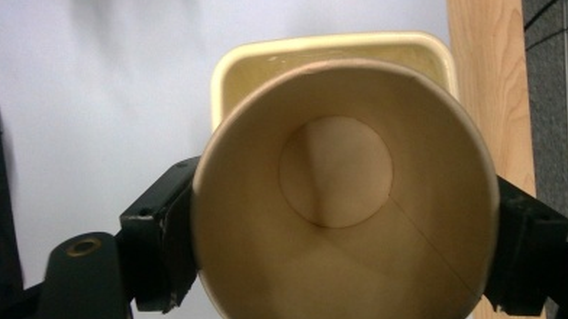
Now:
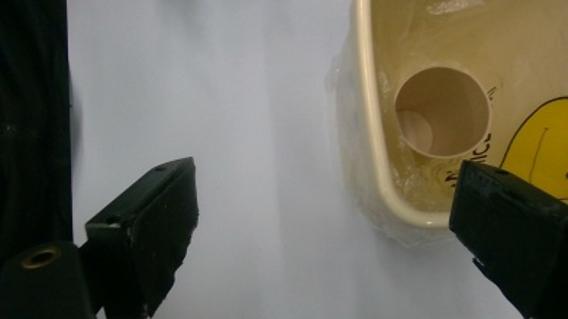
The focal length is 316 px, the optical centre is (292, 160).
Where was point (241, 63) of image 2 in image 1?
[159, 87]
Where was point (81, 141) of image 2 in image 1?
[16, 165]
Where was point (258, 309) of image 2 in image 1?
[187, 306]
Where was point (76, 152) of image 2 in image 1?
[12, 176]
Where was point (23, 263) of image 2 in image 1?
on the gripper
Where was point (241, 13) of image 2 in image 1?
[156, 36]
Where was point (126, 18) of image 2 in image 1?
[43, 43]
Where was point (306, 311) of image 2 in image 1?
hidden
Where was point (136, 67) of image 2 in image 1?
[59, 93]
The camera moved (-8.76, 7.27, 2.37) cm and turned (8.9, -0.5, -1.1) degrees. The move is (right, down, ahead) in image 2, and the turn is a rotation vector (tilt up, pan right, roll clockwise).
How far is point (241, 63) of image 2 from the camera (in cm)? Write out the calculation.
Same point in image 1: (159, 87)
Lens distortion: small
With the camera's turn undone = (159, 87) rotated by (-8.9, 0.5, 1.1) degrees = (166, 135)
Shift in x = 166 − 241 = -75 px
Pixels from centre = 166 − 292 = -126 px
Depth = (focal length × move right − pixels from centre × move ahead) / shift = (316 × (-8.76) − (-126) × 2.37) / (-75) = (-2768.16 − (-298.62)) / (-75) = -2469.54 / (-75) = 32.9 cm
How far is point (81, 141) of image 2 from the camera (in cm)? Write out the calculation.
Same point in image 1: (16, 165)
Lens distortion: small
With the camera's turn undone = (16, 165) rotated by (-8.9, 0.5, 1.1) degrees = (17, 209)
Shift in y = 209 − 141 = 68 px
Pixels from centre = 209 − 160 = 49 px
Depth = (focal length × move down − pixels from centre × move ahead) / shift = (316 × 7.27 − 49 × 2.37) / 68 = (2297.32 − 116.13) / 68 = 2181.19 / 68 = 32.1 cm
